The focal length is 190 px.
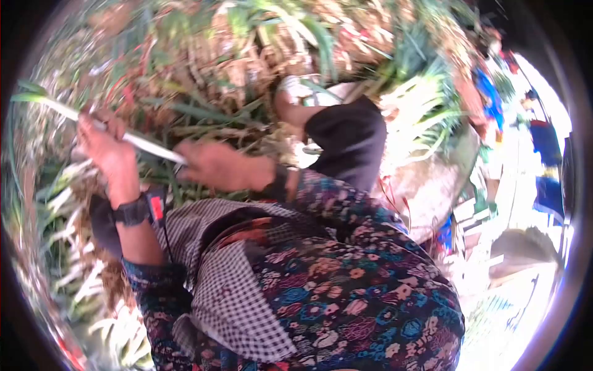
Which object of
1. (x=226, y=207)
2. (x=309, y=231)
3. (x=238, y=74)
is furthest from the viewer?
(x=238, y=74)

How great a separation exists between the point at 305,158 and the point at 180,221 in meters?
0.524

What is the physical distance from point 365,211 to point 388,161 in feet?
2.346

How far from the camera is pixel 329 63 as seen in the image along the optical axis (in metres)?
0.732

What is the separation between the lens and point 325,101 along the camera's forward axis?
0.808 m

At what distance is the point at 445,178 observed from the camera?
2.666 feet

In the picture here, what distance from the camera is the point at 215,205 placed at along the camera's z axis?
49.8cm

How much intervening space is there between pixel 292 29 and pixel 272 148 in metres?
0.549

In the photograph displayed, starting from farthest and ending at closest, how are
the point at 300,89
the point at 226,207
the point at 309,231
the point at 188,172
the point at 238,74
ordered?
the point at 300,89
the point at 238,74
the point at 226,207
the point at 309,231
the point at 188,172

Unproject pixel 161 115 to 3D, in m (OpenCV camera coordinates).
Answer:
(-0.484, -0.249, 0.574)

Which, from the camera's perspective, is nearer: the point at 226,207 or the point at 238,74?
the point at 226,207

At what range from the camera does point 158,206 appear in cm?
24.2

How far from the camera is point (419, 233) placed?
84.9cm

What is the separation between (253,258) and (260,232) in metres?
0.078

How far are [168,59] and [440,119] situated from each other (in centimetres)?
139.5

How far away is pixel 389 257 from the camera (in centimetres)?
21.2

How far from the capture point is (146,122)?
605 mm

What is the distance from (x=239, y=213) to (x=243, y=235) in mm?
97

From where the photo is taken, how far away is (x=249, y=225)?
0.354m

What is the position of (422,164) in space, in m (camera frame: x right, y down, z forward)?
(0.763, -0.092, 0.883)

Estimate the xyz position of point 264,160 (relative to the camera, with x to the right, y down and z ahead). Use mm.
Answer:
(-36, -30, 280)

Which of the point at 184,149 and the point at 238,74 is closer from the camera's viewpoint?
the point at 184,149

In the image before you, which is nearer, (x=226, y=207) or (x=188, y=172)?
(x=188, y=172)
